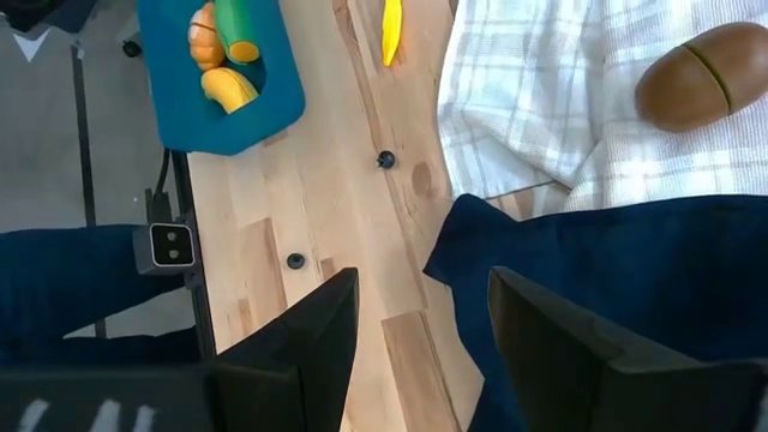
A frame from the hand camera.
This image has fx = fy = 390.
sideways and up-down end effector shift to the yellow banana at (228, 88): 16.8 cm to the left, then 4.1 cm up
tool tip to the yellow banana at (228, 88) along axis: 29.6 cm
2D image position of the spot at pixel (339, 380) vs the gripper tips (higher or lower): lower
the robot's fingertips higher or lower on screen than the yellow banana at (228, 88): lower
